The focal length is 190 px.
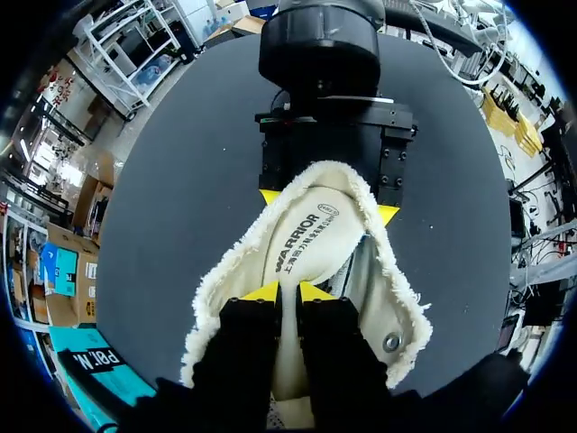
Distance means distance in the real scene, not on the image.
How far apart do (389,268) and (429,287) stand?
101 mm

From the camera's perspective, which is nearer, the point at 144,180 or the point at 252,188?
the point at 252,188

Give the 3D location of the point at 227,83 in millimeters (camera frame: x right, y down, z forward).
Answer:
(-115, -236, 277)

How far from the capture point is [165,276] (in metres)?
0.186

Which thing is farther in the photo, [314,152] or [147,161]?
[147,161]

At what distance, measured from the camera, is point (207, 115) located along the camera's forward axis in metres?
0.255

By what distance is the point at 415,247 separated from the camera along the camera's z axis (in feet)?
0.495

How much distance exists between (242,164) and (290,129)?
84 mm

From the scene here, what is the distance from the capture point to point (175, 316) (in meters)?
0.170

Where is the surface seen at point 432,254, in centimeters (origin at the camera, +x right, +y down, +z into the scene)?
(13.8, 4.2, 14.5)

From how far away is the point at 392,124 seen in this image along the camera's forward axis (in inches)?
4.24

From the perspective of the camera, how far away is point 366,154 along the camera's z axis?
0.611ft

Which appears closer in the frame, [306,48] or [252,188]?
[306,48]

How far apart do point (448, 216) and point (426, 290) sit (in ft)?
0.263

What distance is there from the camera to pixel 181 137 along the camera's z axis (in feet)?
0.826

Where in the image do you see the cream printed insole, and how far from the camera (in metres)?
[311,244], 0.111 metres

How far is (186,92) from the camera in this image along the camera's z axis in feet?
1.002

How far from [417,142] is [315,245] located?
187 mm
